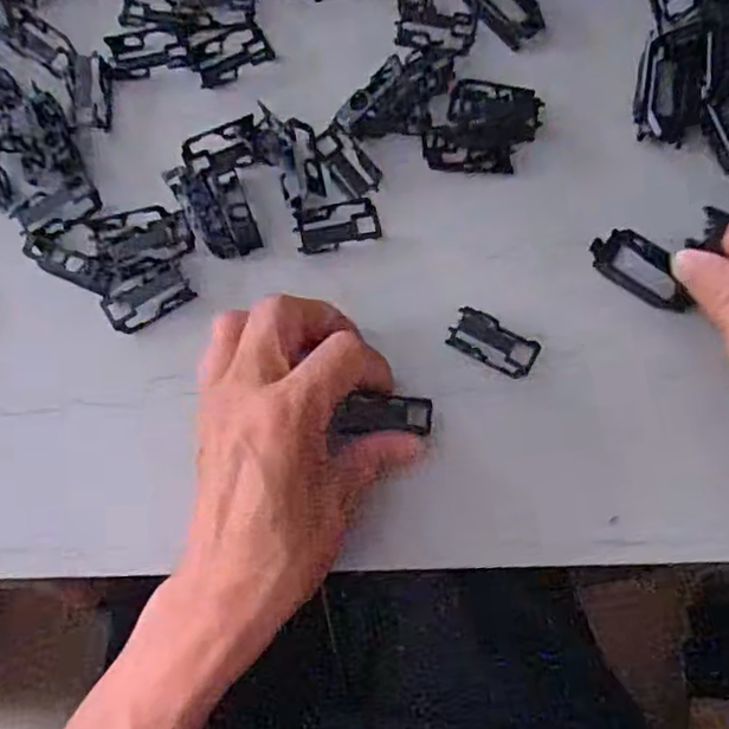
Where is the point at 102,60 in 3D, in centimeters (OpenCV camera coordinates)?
(-13.1, -15.2, 35.9)

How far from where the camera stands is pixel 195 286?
336 mm

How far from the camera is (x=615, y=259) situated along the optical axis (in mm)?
337

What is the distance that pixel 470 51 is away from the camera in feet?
1.178

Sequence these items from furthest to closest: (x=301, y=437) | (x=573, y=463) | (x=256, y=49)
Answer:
(x=256, y=49) > (x=573, y=463) > (x=301, y=437)

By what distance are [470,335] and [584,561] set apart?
0.111 meters

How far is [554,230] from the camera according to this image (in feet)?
1.135

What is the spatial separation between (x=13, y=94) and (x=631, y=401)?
32.9 centimetres

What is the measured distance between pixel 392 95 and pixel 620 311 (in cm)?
15.0

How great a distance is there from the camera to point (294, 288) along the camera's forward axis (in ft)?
1.112

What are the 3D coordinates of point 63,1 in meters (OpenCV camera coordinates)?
(-0.154, -0.186, 0.368)

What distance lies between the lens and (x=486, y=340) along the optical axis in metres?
0.325

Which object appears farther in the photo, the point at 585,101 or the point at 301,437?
the point at 585,101

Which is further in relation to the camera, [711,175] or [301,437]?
[711,175]

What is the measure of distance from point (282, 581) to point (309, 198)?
177mm

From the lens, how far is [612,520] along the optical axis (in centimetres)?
31.9

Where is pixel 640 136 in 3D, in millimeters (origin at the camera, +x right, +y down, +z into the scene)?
(135, -111, 351)

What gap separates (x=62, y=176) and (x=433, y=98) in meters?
0.184

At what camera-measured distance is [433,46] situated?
0.358 metres

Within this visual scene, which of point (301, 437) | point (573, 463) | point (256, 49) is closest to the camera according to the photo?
point (301, 437)

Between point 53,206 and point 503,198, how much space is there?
0.216 metres

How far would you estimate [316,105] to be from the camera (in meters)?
0.354

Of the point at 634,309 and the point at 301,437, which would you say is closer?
the point at 301,437
